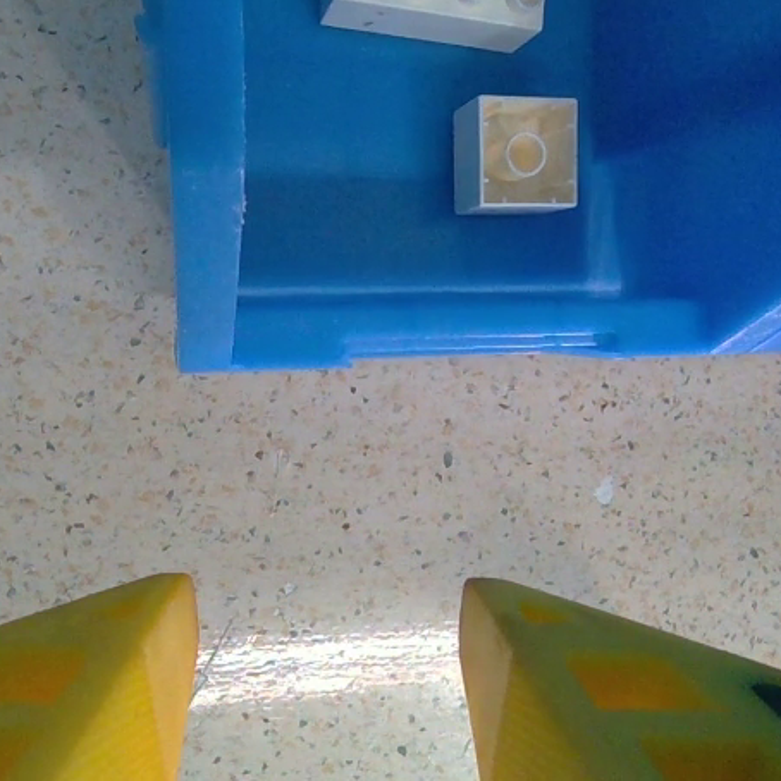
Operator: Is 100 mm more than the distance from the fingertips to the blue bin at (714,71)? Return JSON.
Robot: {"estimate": false}
